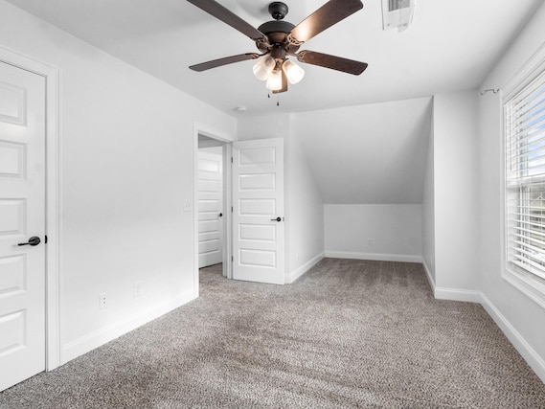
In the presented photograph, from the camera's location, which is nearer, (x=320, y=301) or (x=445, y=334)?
(x=445, y=334)

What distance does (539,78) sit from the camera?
1967mm

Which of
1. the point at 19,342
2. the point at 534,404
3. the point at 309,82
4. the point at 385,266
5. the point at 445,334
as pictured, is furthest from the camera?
the point at 385,266

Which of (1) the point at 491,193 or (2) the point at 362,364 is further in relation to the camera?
(1) the point at 491,193

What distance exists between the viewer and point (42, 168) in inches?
83.7

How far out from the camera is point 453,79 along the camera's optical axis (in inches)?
116

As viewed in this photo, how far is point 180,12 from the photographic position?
1964 mm

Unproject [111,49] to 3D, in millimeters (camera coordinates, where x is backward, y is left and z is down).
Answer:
(-2481, 1324, -1281)

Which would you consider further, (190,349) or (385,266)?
(385,266)

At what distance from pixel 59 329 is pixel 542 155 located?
11.9 ft

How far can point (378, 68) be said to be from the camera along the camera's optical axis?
274 cm

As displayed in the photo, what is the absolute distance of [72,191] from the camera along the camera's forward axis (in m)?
2.30

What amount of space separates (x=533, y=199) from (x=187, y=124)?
3349 mm

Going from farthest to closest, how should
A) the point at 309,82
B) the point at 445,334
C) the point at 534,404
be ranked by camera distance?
1. the point at 309,82
2. the point at 445,334
3. the point at 534,404

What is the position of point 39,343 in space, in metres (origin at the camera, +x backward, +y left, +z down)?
(-2.10, 1.61, 0.96)

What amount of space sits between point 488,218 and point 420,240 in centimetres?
252

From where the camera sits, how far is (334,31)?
6.99ft

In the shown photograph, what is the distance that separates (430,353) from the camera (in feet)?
7.23

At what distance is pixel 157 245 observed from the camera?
305 centimetres

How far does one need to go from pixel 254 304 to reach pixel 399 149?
306cm

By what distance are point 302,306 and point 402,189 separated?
3074 mm

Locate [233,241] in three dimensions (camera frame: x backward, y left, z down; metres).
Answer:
(-4.39, 0.58, 0.55)

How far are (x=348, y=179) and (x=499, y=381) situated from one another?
3741mm
